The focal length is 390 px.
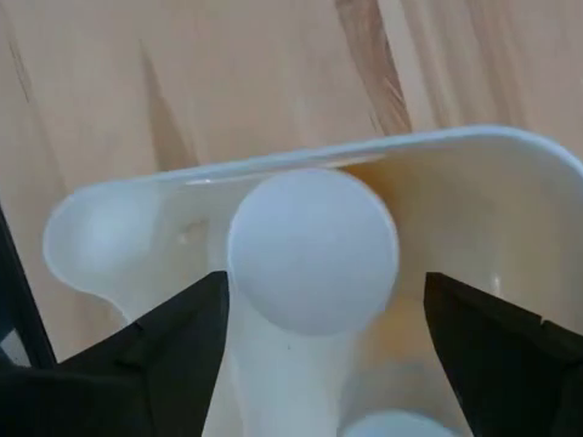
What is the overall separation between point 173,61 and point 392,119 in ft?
0.335

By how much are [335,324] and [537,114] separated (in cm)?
10.8

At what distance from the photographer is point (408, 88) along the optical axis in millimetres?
151

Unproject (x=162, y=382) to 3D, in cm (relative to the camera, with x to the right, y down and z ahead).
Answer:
(-2.1, 2.7, 6.5)

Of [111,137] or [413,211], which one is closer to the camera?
[413,211]

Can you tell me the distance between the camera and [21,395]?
0.117 ft

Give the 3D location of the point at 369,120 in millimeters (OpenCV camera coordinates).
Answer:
(31, -39, 157)

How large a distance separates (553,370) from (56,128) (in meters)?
0.229

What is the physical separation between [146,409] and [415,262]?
12.5cm

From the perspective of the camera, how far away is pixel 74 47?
193 mm

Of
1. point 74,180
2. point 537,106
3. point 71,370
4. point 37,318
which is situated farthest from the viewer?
point 37,318

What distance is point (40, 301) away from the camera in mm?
228

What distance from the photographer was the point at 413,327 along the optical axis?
0.164 meters

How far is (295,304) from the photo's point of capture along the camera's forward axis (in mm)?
100

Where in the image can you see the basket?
[555, 194]

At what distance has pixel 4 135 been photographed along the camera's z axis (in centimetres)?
21.6

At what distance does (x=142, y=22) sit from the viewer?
18.0 cm

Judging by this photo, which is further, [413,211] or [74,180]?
[74,180]
